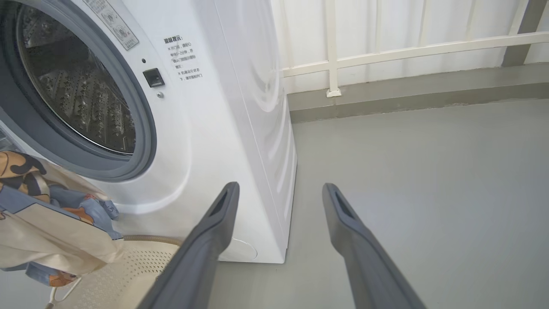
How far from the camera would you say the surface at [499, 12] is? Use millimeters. Around 807 millimeters.
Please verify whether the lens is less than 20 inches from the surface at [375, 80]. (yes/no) No.
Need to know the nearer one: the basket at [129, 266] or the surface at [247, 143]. The surface at [247, 143].
